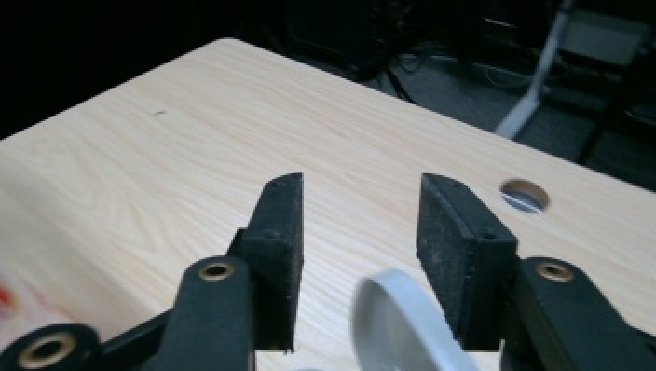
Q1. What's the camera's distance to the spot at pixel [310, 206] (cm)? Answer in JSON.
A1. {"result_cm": 41.5}

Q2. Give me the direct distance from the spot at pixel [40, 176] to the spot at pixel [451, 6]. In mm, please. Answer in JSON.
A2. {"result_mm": 1822}

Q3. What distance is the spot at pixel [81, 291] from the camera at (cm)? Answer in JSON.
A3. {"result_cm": 34.5}

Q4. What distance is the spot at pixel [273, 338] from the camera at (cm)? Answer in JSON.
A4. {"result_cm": 7.7}

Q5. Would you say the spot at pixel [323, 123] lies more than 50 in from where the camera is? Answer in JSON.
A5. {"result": false}

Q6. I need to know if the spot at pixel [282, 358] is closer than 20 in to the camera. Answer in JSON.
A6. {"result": true}

